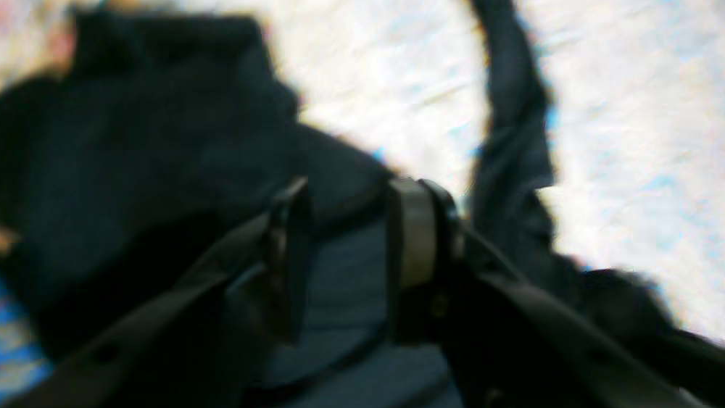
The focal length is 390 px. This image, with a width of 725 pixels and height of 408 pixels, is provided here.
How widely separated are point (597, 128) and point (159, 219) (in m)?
0.389

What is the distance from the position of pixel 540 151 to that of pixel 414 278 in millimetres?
294

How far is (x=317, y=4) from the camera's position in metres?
0.255

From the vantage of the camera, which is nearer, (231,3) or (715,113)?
(231,3)

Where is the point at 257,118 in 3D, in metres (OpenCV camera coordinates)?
(-0.058, -0.047, 0.223)

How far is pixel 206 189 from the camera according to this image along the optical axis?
0.204 m

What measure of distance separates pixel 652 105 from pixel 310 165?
1.388 feet

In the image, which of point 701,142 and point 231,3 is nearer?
point 231,3

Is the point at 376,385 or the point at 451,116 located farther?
the point at 451,116

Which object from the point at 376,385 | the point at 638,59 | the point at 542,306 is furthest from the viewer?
the point at 638,59

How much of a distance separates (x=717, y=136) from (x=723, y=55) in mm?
139

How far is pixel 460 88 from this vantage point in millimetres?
305

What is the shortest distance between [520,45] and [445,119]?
0.119 m

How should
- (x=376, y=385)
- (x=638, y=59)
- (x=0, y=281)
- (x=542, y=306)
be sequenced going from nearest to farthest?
(x=542, y=306) → (x=0, y=281) → (x=376, y=385) → (x=638, y=59)

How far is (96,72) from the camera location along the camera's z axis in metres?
0.188

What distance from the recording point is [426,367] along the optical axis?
241 mm

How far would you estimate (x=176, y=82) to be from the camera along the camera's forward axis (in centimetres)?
20.5

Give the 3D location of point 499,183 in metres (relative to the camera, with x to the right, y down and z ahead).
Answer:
(0.108, -0.015, 0.311)

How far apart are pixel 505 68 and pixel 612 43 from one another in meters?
0.178

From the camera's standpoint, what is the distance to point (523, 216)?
31.9 centimetres

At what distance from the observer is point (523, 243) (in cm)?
31.3

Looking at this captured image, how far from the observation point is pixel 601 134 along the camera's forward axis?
1.279ft

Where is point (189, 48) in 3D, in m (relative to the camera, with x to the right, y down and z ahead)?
(-0.091, -0.081, 0.211)
